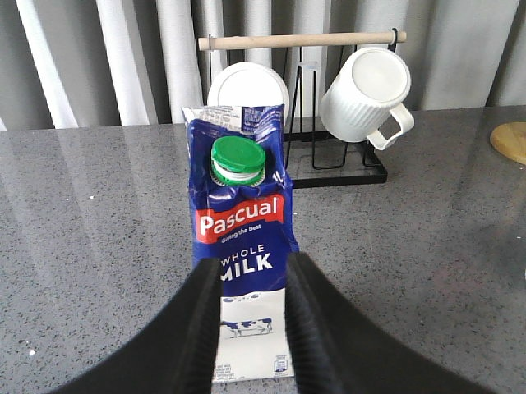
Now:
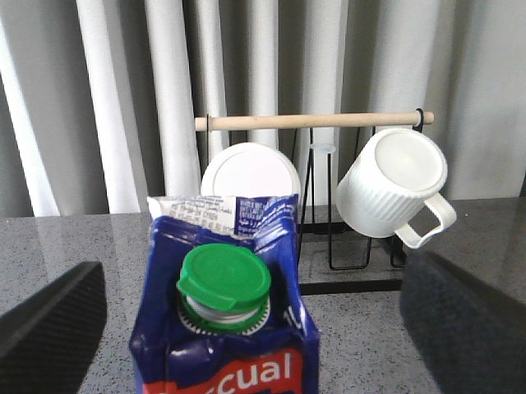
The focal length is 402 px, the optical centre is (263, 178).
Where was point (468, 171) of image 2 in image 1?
[441, 84]
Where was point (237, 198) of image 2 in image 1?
[243, 107]
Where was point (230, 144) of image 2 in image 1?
[229, 61]
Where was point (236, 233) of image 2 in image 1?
[242, 130]
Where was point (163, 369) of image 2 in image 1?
[206, 203]
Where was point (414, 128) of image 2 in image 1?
[389, 46]
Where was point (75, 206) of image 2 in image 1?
[90, 118]
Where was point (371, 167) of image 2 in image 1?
[348, 81]
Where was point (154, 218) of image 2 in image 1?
[189, 121]
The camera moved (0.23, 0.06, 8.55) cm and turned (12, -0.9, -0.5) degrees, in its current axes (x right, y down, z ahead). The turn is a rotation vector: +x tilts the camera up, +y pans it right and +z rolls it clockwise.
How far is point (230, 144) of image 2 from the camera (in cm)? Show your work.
Match in image 1: (229, 61)
Lens distortion: small
Corrected for the turn = (229, 61) rotated by (-12, 0.9, 0.5) degrees = (237, 148)
Shift in x = 237 - 230 = 7 px, too small to triangulate
Estimated depth ≈ 55.0 cm
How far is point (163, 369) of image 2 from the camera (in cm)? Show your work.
Match in image 1: (206, 203)
Lens distortion: small
Corrected for the turn = (206, 203) rotated by (-12, 0.9, 0.5) degrees = (210, 289)
Shift in y = 289 - 369 = -80 px
Pixels from centre = 289 - 178 = 111 px
Depth = (focal length × move down - pixels from centre × move ahead) / shift = (402 × 0.06 - 111 × 8.55) / (-80) = (24.12 - 949.05) / (-80) = -924.93 / (-80) = 11.6 cm
